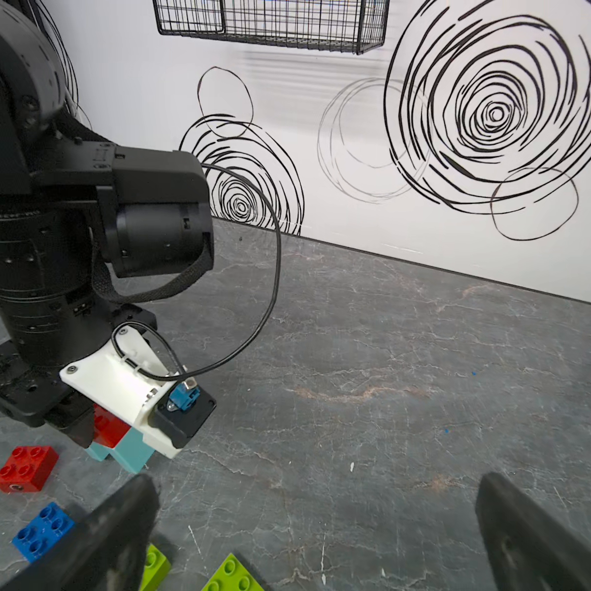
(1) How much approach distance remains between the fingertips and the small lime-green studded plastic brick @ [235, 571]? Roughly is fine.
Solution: 8 cm
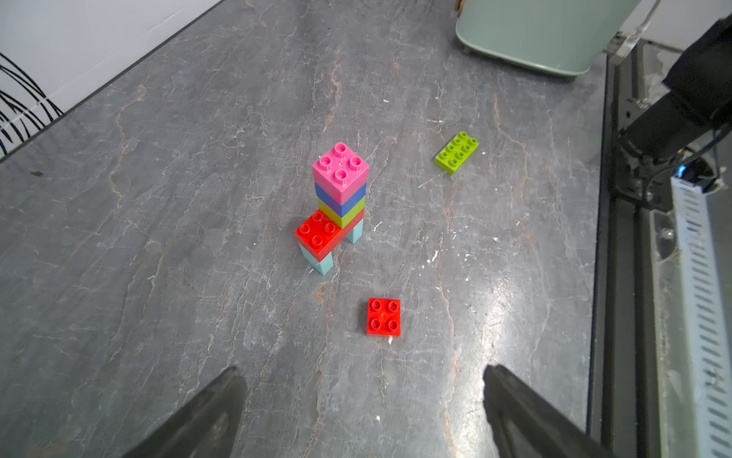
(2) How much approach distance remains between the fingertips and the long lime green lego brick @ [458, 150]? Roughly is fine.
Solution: 30 cm
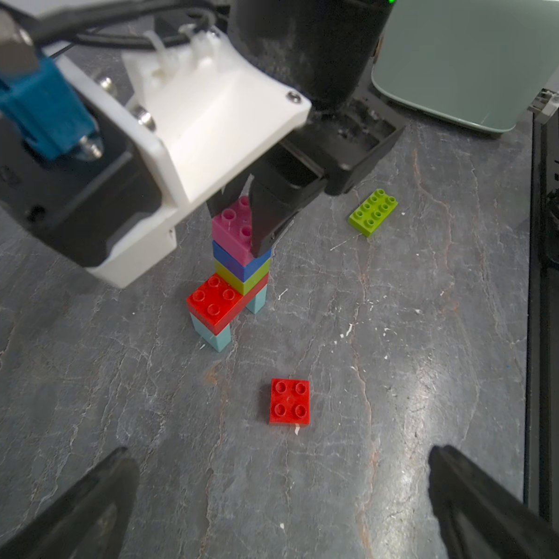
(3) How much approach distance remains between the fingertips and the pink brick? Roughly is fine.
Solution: 13 cm
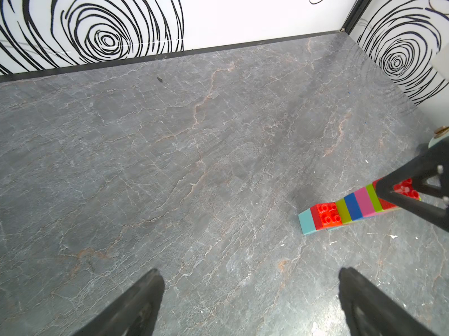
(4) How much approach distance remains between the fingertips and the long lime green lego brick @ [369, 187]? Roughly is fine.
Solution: 13 cm
